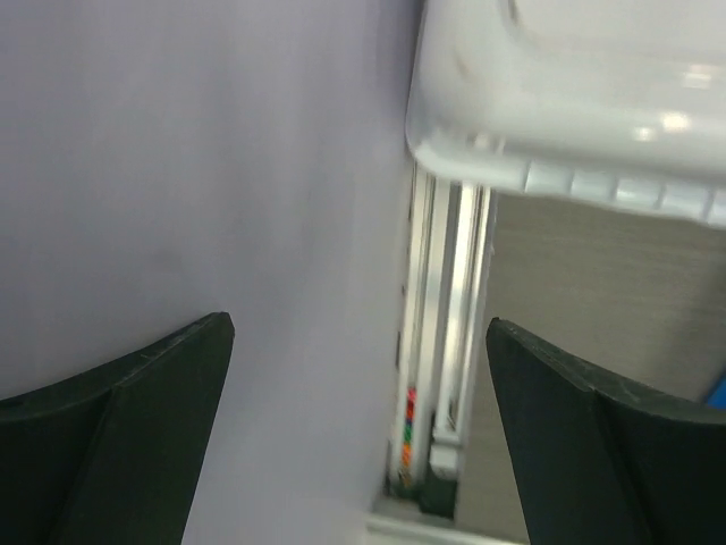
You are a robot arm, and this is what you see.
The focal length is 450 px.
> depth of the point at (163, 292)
About 122 mm.
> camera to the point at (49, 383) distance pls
About 92 mm.
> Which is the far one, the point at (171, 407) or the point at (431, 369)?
The point at (431, 369).
